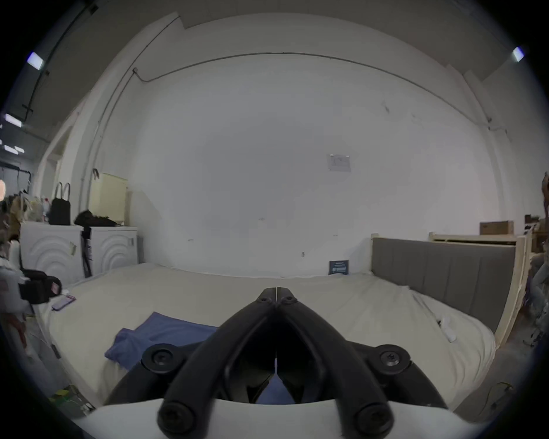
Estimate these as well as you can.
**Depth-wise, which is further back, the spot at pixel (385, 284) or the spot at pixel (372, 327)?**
the spot at pixel (385, 284)

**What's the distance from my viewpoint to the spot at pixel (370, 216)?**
4.3 ft

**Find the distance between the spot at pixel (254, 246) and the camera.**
4.4 ft

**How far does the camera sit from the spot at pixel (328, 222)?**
4.4 ft

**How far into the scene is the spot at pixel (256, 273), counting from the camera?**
4.4 ft

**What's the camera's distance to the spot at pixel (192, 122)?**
4.8 ft

